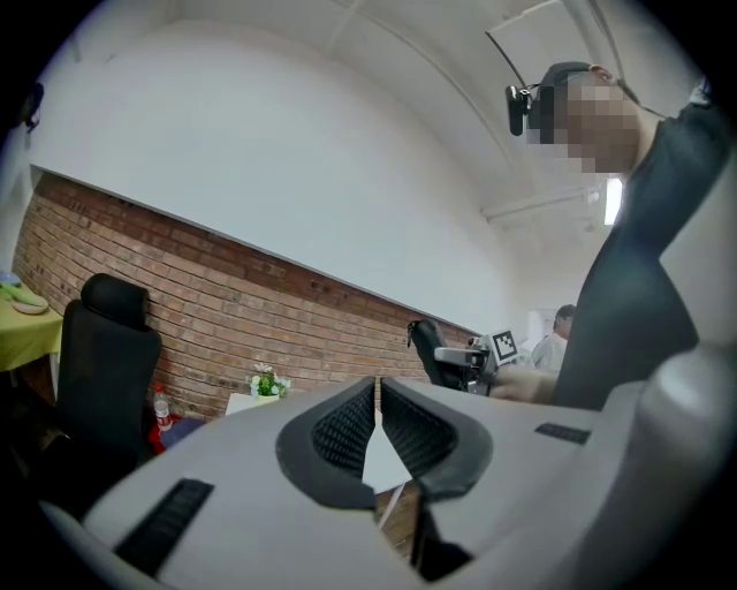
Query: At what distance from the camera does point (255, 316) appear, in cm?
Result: Looks like 73.6 cm.
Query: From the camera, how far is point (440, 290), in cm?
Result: It's about 122.4 cm away.
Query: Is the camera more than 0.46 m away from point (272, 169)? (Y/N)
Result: Y
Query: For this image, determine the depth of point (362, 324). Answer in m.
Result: It's 1.045 m away.
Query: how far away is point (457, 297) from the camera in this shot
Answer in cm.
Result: Around 135.4 cm.
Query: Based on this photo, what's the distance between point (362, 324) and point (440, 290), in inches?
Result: 24.8 in
